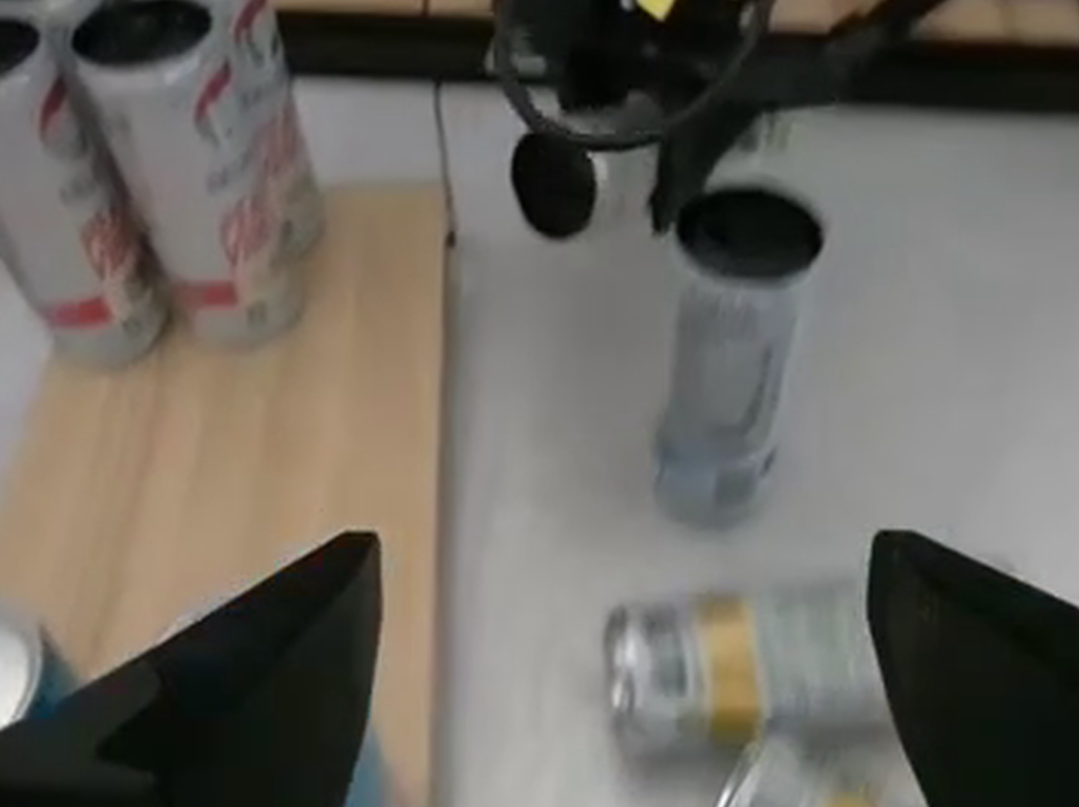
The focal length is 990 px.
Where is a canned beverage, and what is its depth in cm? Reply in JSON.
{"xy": [156, 71], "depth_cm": 36.4}
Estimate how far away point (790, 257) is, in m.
0.35
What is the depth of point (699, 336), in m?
0.38
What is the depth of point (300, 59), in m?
0.71
